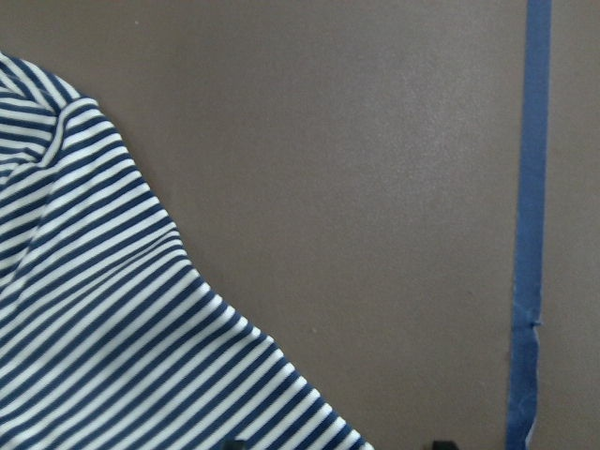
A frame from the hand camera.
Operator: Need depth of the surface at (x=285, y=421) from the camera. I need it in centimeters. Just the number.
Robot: 15.2
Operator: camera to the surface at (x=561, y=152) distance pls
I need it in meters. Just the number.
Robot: 0.170
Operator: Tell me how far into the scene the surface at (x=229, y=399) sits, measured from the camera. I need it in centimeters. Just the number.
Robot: 15.5
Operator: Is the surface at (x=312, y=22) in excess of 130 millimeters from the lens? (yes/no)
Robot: yes
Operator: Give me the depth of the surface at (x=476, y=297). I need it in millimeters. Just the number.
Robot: 160
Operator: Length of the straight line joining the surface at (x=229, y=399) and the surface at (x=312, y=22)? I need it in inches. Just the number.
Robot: 6.2
